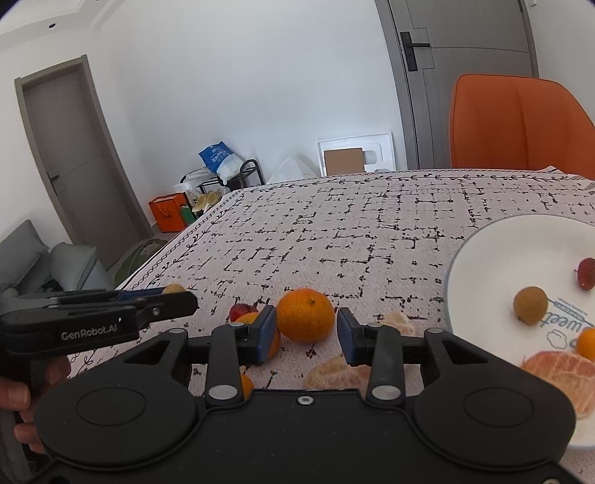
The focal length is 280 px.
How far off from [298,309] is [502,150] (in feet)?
2.081

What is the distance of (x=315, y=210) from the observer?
376 millimetres

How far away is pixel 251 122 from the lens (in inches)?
67.89

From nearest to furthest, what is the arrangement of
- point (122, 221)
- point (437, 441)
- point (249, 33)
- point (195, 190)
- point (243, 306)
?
point (437, 441) → point (243, 306) → point (249, 33) → point (195, 190) → point (122, 221)

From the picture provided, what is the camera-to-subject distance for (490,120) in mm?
493

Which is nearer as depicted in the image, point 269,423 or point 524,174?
point 269,423

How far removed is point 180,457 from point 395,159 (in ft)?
5.600

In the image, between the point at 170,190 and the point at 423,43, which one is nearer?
the point at 423,43

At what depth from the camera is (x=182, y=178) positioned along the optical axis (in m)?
1.968

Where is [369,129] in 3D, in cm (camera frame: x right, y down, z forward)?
(37.6, -68.6, 150.8)

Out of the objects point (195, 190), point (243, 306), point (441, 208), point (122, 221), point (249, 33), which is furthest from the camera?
point (122, 221)

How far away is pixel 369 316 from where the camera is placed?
0.206m

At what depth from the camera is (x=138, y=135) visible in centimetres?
205.0

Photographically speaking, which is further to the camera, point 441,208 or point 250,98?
point 250,98

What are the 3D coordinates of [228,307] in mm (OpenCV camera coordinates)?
(-72, 58, 250)

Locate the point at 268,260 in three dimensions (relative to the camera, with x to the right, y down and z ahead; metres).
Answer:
(-0.040, 0.015, 0.298)

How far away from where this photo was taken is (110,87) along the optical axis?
5.941ft

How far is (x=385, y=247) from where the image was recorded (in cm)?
26.7

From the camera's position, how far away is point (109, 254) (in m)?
2.161

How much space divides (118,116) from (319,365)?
2.848 meters

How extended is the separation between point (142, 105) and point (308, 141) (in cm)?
152.0

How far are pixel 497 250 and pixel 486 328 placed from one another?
0.230 feet

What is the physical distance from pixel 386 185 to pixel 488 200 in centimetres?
15.6
